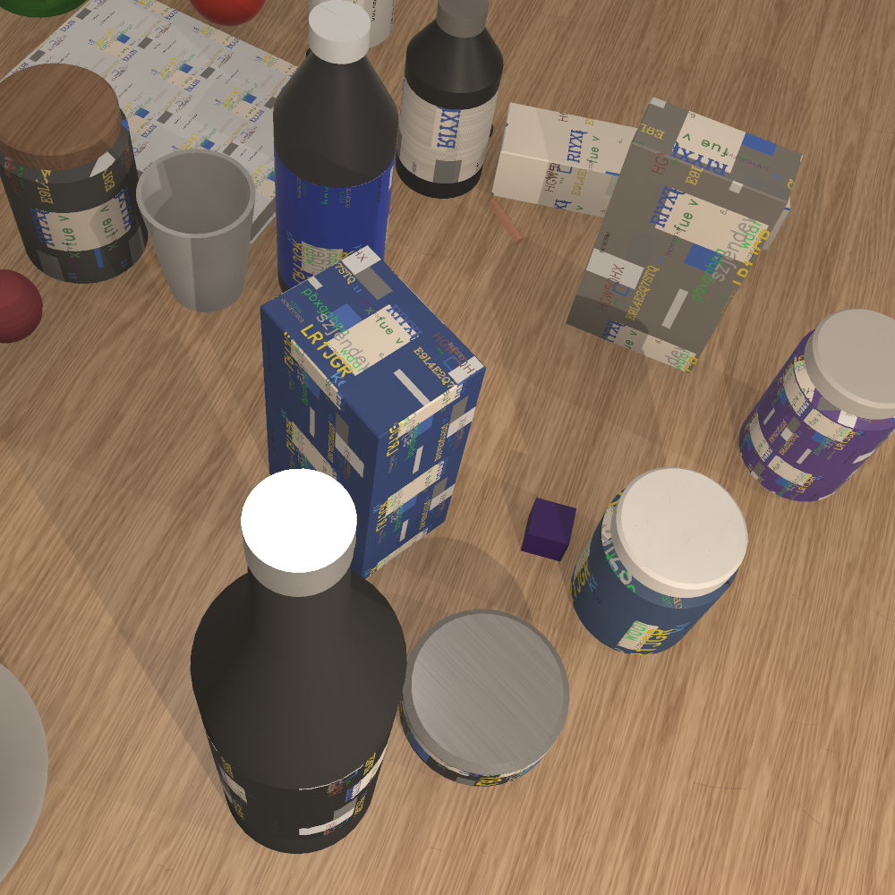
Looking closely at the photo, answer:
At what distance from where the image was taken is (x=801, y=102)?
2.722 feet

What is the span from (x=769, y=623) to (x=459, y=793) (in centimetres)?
20.3

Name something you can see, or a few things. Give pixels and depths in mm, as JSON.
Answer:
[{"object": "cup", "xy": [200, 207], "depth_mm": 658}, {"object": "jar", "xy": [658, 560], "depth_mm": 516}]

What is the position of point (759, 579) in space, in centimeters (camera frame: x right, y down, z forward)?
(18.1, 7.7, 62.7)

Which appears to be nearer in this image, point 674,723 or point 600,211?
point 674,723

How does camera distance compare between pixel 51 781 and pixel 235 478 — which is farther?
pixel 235 478

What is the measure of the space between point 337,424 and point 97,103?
0.252m

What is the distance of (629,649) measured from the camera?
1.913ft

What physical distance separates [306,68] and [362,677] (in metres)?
0.330

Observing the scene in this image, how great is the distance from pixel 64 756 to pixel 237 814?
101 millimetres

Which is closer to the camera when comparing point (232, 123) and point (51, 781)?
point (51, 781)

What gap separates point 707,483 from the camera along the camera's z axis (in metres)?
0.540

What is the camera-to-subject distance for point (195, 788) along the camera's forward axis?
535 mm

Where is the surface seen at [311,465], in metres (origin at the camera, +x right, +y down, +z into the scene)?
(-0.069, 0.009, 0.551)

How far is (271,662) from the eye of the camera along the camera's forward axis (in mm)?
334

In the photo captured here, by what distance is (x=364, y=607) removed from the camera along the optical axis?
0.354 metres

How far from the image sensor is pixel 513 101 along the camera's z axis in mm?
794

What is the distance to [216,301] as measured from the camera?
66.2 centimetres
